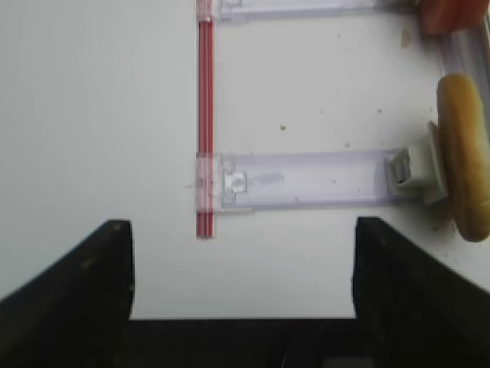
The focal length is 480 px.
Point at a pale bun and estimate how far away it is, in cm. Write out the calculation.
Position in the image: (468, 163)
Endpoints: (454, 75), (480, 241)
Apparent size = √((480 - 454)² + (241 - 75)²) = 168 px
Actual size ≈ 8.2 cm
Depth = focal length × actual size / apparent size = 480 × 8.2 / 168 = 23.4 cm
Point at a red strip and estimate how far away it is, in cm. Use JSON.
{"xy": [205, 26], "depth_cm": 34.4}
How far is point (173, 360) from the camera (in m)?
0.287
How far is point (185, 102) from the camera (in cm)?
32.7
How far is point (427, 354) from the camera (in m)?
0.079
